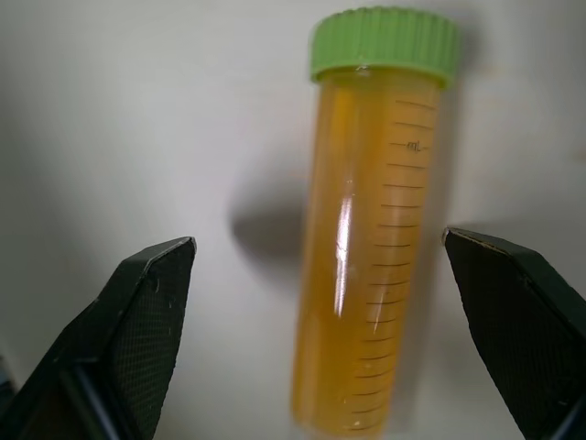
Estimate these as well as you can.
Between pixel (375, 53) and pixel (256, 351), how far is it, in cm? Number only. 9.2
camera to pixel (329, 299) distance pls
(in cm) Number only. 9.5
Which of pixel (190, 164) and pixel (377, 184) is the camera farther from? pixel (190, 164)
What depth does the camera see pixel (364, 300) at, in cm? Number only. 9.2
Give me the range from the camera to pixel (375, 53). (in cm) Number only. 7.8
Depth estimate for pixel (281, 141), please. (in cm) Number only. 11.2
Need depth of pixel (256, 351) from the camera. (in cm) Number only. 11.6
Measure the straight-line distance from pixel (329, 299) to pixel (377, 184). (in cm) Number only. 3.2
